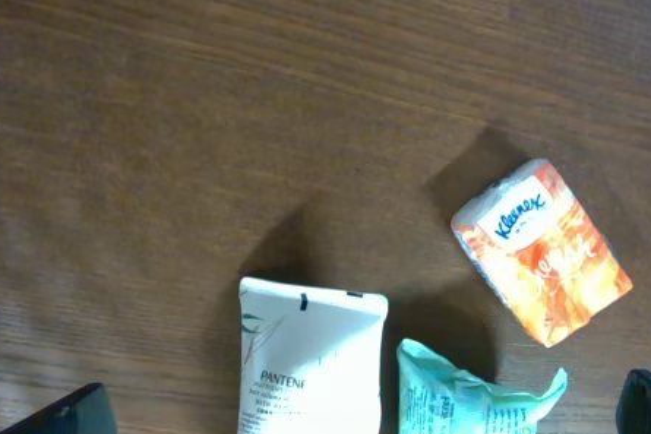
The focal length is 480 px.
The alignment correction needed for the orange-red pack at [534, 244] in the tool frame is 82 millimeters right and 25 millimeters down.
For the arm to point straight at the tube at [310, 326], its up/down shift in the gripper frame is 51 millimeters down.
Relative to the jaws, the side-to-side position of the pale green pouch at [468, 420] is 50 millimeters right.
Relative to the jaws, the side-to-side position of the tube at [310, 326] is 18 millimeters left.
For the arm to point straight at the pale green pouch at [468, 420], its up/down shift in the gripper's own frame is 87 millimeters down.
